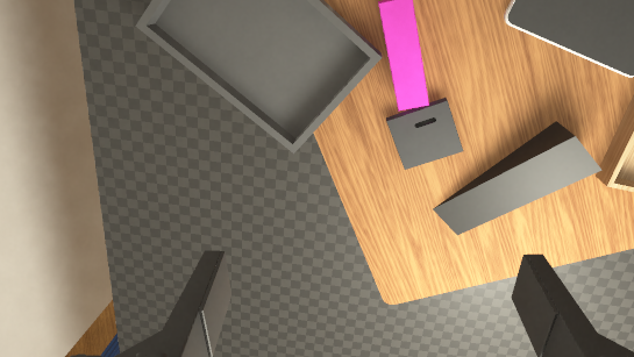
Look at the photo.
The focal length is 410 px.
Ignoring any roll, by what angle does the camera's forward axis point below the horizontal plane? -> 62 deg
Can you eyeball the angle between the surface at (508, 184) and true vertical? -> 75 deg
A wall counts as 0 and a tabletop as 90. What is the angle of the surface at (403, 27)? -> 90 deg
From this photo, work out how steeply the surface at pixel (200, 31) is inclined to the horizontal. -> 0 deg
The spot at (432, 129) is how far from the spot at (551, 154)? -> 11.9cm
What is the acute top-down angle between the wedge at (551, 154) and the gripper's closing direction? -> 44 deg
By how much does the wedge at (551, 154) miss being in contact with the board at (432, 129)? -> 4.0cm
